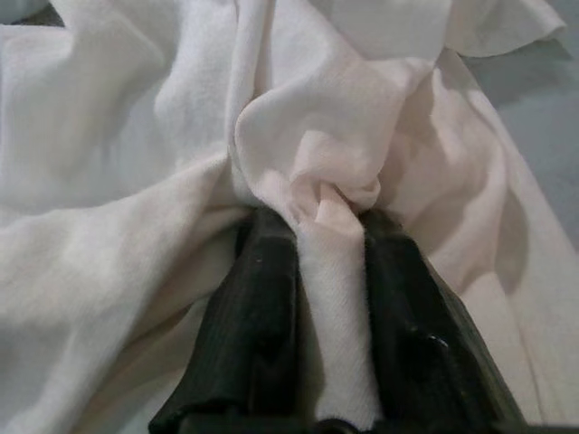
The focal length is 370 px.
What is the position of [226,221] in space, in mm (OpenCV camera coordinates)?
(-14, 2, 86)

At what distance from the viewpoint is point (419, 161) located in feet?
0.316

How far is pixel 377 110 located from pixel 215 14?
48 millimetres

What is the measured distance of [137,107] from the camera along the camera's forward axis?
96mm

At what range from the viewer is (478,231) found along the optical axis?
0.093 m

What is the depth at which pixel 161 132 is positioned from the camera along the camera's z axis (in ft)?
0.305

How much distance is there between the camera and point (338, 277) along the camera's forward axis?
65 millimetres

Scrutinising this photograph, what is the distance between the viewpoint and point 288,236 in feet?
0.243

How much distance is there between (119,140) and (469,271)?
9.4 centimetres

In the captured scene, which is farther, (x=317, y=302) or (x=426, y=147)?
(x=426, y=147)

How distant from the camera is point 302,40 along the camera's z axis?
0.080 meters

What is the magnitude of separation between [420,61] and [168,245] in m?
0.081

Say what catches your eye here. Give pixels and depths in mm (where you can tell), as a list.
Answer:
- table [534, 127]
- white shirt [336, 317]: 61 mm

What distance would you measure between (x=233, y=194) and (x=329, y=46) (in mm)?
38

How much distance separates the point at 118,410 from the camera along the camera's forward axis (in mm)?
66

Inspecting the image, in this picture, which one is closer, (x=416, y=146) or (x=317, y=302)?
(x=317, y=302)

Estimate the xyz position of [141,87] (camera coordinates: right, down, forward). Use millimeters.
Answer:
(-38, -32, 96)

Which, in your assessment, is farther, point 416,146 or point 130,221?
point 416,146
